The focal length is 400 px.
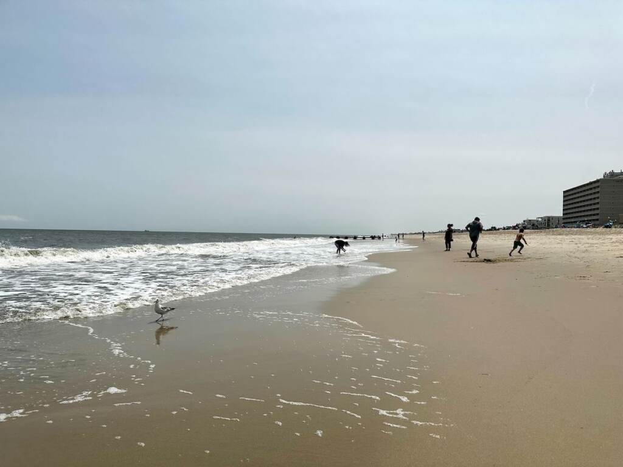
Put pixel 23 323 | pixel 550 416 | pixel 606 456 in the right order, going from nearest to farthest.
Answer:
pixel 606 456 < pixel 550 416 < pixel 23 323

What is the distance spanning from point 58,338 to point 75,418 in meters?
2.87

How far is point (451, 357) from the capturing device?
4.32 meters

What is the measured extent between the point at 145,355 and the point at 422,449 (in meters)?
3.39

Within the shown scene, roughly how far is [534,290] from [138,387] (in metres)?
7.97

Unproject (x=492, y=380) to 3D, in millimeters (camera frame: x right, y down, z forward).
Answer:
(1651, 1340, 3605)

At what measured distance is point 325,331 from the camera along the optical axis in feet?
18.5

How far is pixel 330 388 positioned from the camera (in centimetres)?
354

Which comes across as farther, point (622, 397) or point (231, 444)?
point (622, 397)

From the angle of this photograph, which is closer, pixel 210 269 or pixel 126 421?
pixel 126 421

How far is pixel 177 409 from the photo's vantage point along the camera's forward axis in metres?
3.14

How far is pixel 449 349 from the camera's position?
4.60 m

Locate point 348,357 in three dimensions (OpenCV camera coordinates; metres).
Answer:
(0.42, 1.39, 4.43)

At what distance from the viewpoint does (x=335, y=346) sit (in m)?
4.88

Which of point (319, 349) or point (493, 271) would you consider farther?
point (493, 271)

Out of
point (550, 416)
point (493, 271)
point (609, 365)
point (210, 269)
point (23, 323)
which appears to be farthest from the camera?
point (210, 269)

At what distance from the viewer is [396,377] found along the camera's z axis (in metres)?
3.77

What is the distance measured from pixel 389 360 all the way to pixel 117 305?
222 inches

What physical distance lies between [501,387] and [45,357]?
483cm

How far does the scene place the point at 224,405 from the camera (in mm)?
3191

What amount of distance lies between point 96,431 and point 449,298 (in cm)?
665

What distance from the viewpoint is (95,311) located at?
704cm

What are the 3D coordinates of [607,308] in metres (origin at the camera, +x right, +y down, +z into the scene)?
(4.70, 1.19, 6.28)
